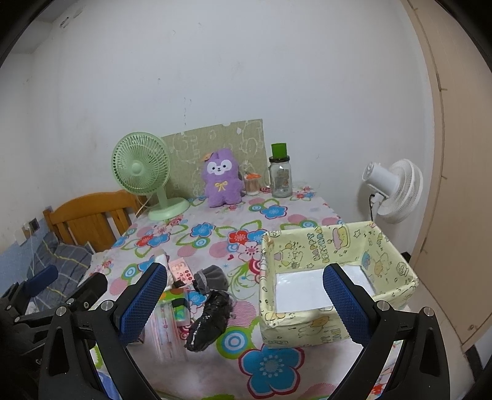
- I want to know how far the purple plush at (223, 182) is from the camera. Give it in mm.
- Approximately 648 mm.
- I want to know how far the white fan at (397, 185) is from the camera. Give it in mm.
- Approximately 577 mm.
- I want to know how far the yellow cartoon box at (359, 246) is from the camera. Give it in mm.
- Approximately 286 mm.
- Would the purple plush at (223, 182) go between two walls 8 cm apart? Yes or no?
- no
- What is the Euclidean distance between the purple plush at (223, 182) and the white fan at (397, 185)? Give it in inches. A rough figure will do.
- Looks like 27 in.
